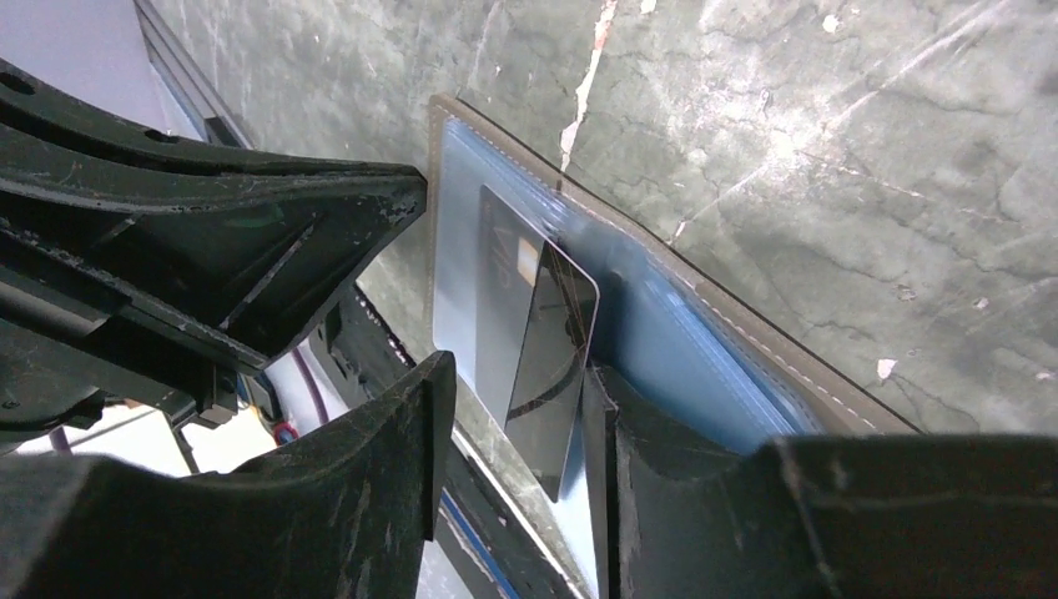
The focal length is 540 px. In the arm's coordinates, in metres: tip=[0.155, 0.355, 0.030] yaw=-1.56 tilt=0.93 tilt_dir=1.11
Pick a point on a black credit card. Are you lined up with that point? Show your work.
Black credit card: pixel (549, 377)
Where the gripper would land if lowered straight down: (544, 352)
Error right in the picture ≈ 0.003 m
Error up in the picture ≈ -0.007 m
Picture right, in the arm's axes = (cos(yaw), sin(yaw)) = (cos(-1.56), sin(-1.56)) = (0.011, -1.000)
Picture up, in the arm's axes = (-sin(yaw), cos(yaw)) = (1.000, 0.011)
Move = error right × picture right + error up × picture up = 0.003 × (0.011, -1.000) + (-0.007) × (1.000, 0.011) = (-0.007, -0.003) m
New position = tip + move = (0.155, 0.355) + (-0.007, -0.003) = (0.148, 0.352) m
Length of the move = √((-0.007)² + (-0.003)²) = 0.008 m
Lined up (within 0.02 m)? 0.008 < 0.02, so yes
